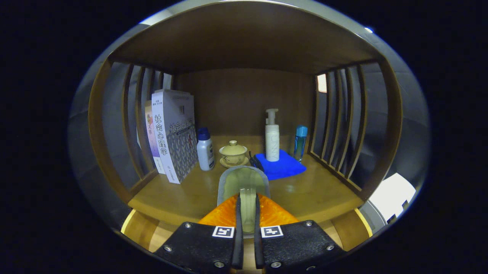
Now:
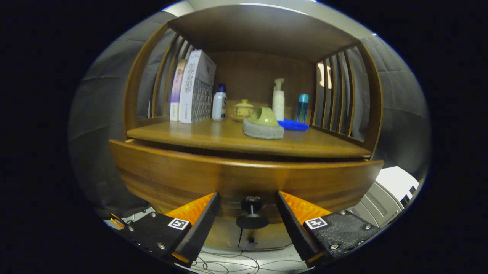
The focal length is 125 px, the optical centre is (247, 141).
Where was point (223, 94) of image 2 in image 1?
[207, 142]
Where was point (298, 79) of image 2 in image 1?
[294, 98]
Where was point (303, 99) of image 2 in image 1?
[301, 133]
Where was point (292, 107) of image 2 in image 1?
[289, 135]
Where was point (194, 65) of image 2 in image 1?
[159, 117]
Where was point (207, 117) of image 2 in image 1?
[196, 162]
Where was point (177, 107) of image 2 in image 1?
[161, 163]
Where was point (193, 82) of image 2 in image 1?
[166, 141]
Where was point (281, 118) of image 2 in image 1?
[276, 158]
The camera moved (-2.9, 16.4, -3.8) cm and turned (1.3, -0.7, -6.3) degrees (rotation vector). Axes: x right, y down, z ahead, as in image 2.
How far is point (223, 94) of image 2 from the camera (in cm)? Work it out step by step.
In image 1: (207, 142)
Lens distortion: too large to triangulate
Depth ≈ 35.5 cm
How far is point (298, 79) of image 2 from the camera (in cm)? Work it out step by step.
In image 1: (294, 98)
Lens distortion: too large to triangulate
Depth ≈ 44.9 cm
